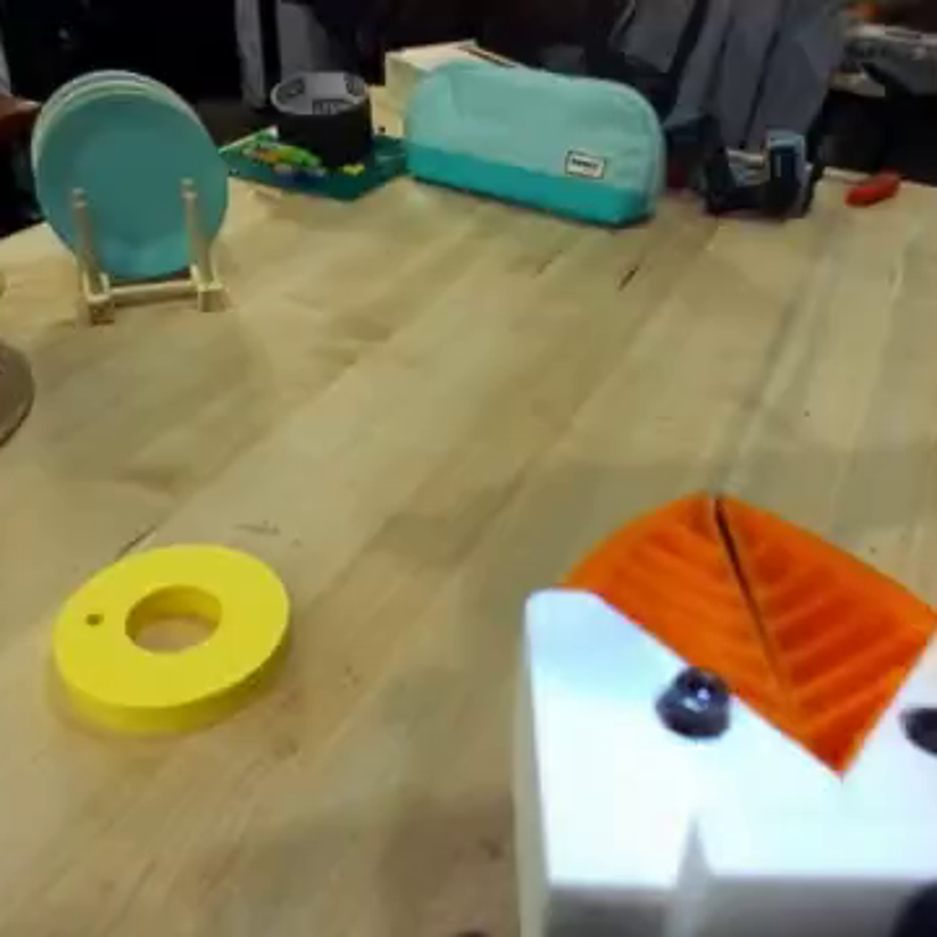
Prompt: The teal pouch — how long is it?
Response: About 22.1 centimeters.

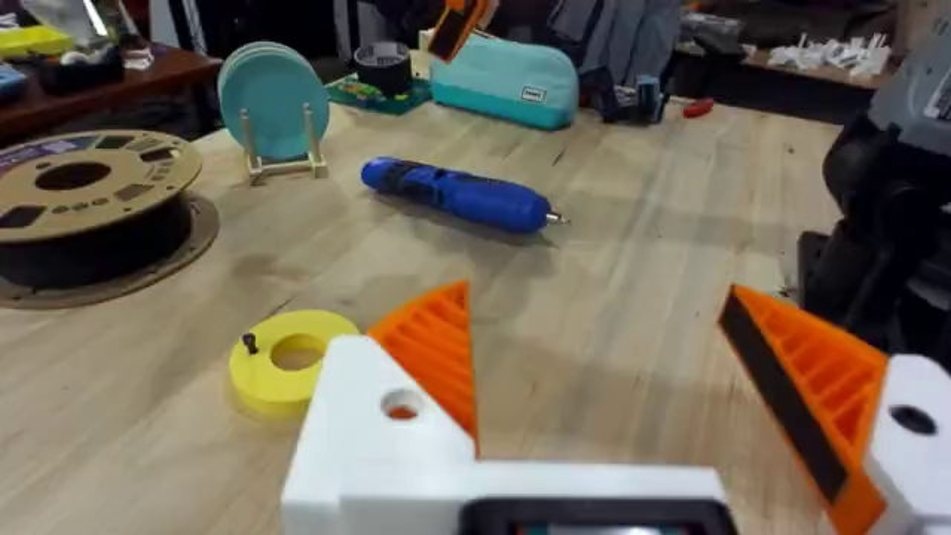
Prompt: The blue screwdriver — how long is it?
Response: About 22.1 centimeters.

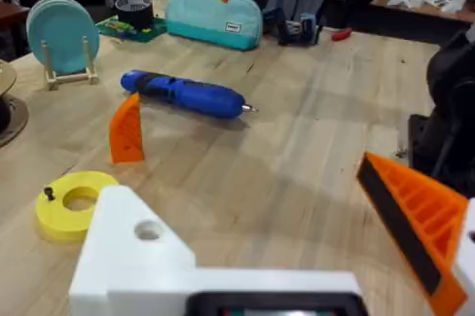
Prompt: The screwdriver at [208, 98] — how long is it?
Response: About 22.1 centimeters.

